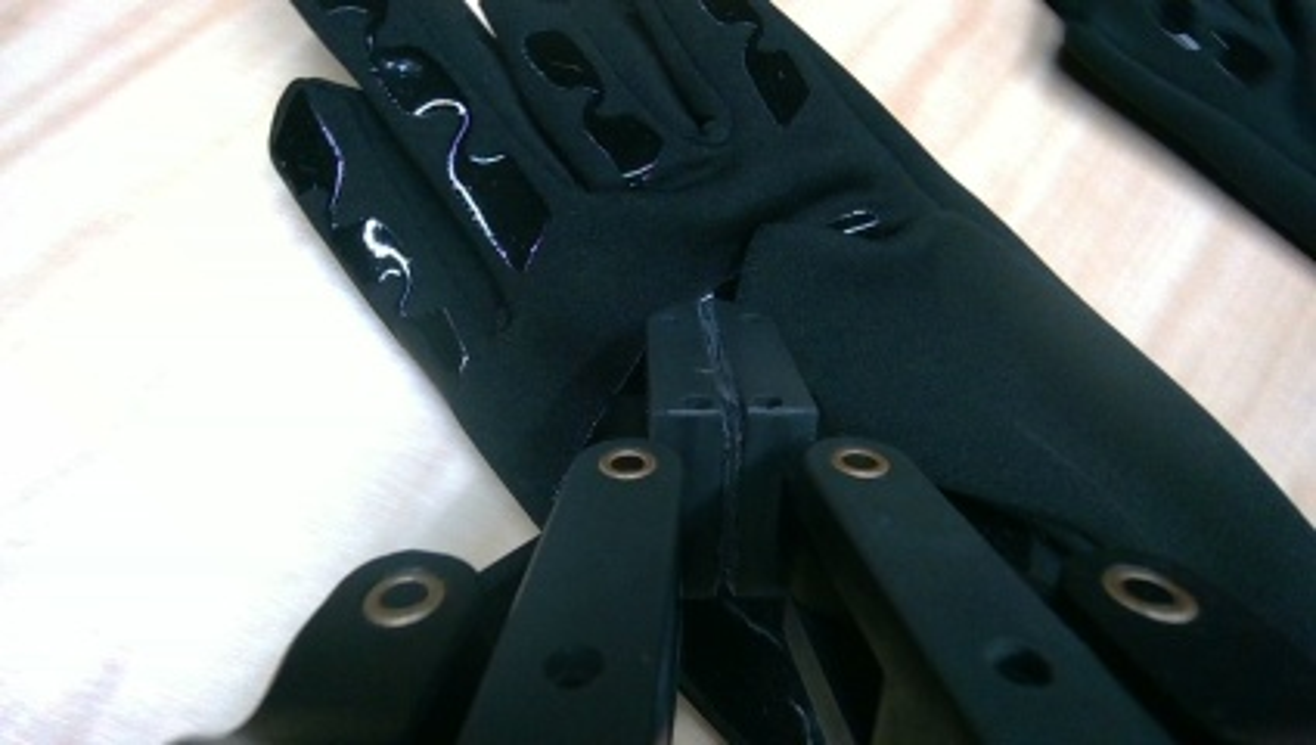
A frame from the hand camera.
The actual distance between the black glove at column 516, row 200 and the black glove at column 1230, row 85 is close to 0.173 m.
